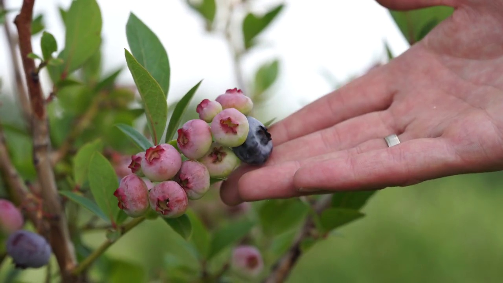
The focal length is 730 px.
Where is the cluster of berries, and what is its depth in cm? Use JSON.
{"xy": [195, 157], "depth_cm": 23.8}
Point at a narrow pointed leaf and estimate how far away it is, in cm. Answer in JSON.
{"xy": [149, 97], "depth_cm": 24.0}
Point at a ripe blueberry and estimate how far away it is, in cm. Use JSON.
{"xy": [255, 144], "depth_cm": 25.7}
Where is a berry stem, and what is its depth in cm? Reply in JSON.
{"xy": [105, 246], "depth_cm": 25.2}
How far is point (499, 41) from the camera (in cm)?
31.6
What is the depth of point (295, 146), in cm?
30.0
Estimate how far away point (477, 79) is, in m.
0.314
